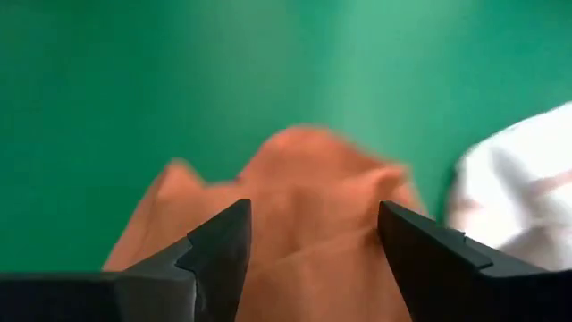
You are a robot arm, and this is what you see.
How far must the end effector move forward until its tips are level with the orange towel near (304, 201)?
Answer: Around 0.006 m to go.
